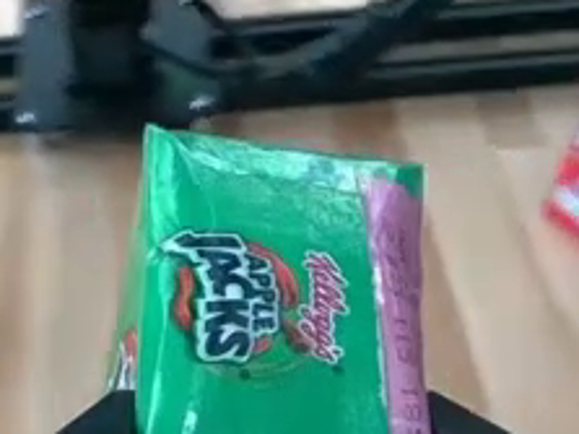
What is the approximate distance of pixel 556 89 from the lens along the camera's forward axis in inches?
23.06

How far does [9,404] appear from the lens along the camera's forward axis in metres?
0.409

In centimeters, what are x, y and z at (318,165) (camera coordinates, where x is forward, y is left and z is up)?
(12.1, -0.4, 0.7)

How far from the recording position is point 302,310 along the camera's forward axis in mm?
101

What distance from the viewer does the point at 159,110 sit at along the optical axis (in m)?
0.525

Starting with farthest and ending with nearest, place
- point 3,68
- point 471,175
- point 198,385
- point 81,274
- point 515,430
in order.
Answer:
1. point 3,68
2. point 471,175
3. point 81,274
4. point 515,430
5. point 198,385

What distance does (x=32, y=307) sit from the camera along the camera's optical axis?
0.449 meters

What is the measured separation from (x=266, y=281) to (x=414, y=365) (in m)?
0.020

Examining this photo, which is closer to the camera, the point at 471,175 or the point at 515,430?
the point at 515,430

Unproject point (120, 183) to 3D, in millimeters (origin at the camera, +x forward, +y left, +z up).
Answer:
(513, 104, 20)

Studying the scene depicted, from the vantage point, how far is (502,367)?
0.437 meters

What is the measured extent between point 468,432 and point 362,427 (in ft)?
0.038

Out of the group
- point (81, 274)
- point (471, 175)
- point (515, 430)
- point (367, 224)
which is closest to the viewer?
point (367, 224)

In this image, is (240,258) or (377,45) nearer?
(240,258)

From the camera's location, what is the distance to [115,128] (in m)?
0.525

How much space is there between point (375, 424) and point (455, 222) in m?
0.419

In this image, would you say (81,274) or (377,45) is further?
(377,45)

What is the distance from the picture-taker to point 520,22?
2.005ft

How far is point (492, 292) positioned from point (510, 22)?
228 mm

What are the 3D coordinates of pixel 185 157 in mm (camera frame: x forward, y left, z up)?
(117, 15, 8)

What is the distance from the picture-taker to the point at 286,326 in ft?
0.325

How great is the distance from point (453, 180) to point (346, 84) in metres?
0.095

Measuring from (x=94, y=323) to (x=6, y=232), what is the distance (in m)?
0.088
